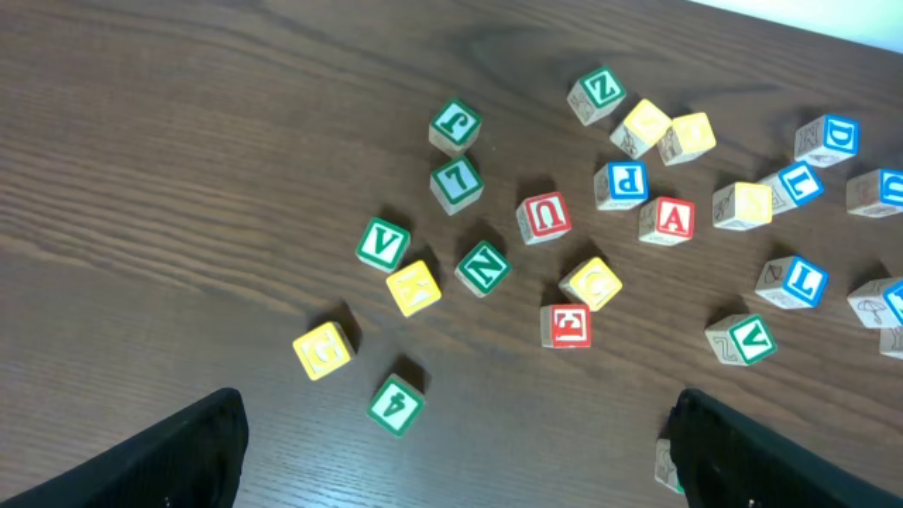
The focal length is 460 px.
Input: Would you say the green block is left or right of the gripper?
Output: Hmm, left.
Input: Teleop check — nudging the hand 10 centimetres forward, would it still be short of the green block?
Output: Yes
